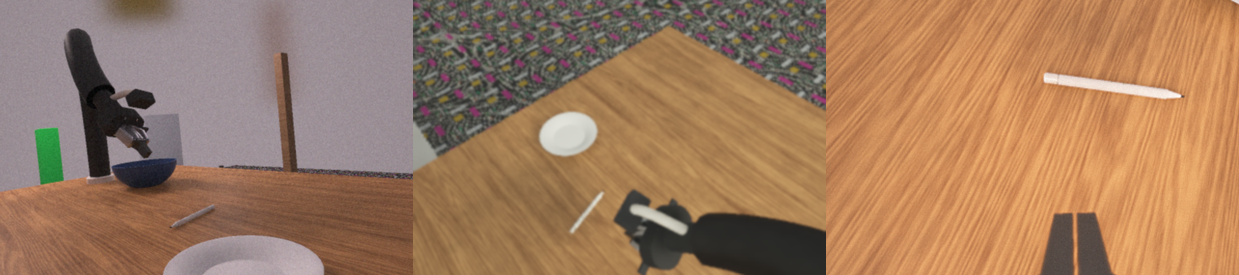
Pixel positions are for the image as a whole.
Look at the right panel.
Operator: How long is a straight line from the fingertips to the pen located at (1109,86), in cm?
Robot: 16.2 cm
